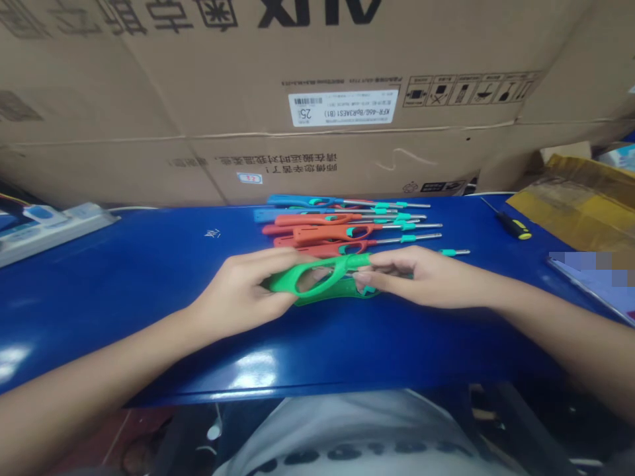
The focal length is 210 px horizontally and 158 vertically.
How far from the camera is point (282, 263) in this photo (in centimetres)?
18.2

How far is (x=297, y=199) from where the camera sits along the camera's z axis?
1.370ft

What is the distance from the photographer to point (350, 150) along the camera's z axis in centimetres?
35.1

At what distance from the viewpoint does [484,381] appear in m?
0.294

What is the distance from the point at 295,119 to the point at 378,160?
0.157 metres

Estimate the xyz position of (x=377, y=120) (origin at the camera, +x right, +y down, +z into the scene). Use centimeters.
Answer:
(8.8, -22.5, 30.4)

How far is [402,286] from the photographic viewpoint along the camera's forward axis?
0.186 m

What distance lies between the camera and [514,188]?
0.444 meters

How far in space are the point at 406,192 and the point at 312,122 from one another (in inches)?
10.08

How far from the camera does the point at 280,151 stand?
1.160ft

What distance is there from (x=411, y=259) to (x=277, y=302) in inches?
5.08

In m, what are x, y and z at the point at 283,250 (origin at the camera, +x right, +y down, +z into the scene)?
(-0.031, 0.016, 0.200)

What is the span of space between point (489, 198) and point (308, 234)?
0.402 m

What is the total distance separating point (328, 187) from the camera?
0.426 meters

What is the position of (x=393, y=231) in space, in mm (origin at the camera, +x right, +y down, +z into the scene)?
(136, -15, 371)

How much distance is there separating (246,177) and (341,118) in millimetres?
209

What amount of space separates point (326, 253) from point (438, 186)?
0.311 m

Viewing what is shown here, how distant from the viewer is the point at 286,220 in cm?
36.2
